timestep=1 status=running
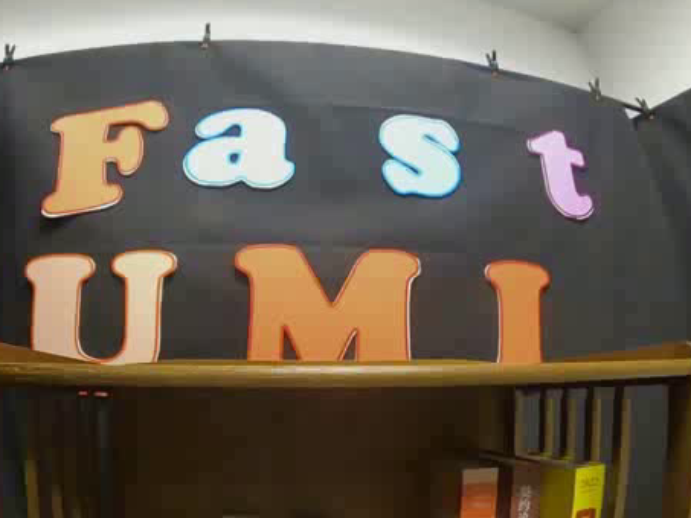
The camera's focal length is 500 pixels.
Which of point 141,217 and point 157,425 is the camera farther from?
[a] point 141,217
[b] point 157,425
a
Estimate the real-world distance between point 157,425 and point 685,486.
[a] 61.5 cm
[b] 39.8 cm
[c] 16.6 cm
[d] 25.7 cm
a
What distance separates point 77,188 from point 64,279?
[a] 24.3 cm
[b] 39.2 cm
a
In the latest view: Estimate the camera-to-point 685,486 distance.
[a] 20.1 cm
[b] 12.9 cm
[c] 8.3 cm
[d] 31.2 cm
d
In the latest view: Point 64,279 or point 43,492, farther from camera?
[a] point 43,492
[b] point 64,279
b
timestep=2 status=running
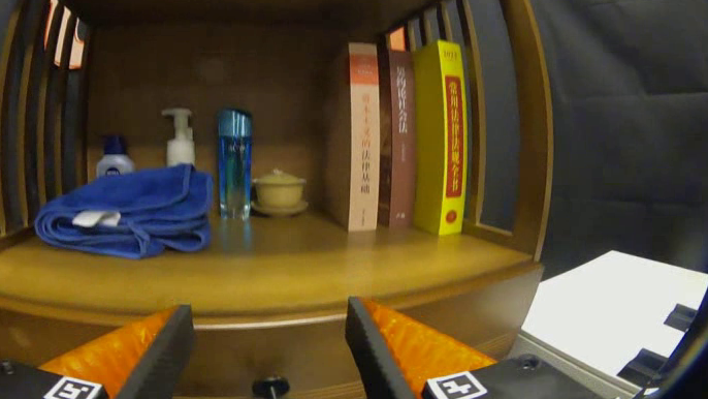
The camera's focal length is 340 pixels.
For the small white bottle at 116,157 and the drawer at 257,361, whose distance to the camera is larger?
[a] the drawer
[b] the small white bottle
b
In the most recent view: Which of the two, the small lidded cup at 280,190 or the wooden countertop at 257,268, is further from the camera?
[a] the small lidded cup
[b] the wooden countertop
a
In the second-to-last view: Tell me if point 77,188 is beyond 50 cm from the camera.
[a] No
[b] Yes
b
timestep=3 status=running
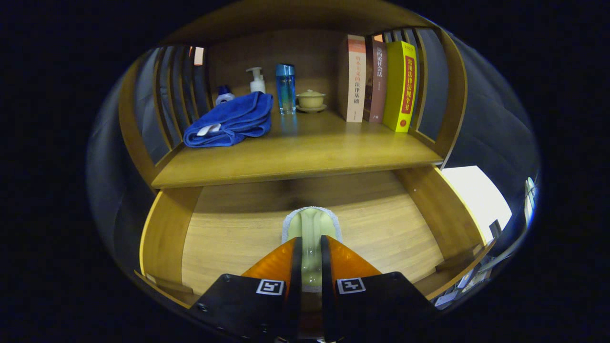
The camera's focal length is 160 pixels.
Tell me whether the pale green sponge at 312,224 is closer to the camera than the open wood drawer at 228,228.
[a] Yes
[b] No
a
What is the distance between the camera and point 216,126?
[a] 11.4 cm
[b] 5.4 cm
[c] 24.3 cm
c
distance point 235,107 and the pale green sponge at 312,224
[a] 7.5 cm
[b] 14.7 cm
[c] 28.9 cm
c
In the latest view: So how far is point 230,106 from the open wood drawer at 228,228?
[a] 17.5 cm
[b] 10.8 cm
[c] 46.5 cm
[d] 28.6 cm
d
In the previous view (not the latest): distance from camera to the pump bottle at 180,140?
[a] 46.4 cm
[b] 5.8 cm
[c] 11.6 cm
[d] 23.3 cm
a
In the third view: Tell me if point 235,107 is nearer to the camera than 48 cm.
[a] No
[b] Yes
b
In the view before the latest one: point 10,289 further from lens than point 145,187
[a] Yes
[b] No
b
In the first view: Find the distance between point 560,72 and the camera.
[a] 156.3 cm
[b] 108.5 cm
a
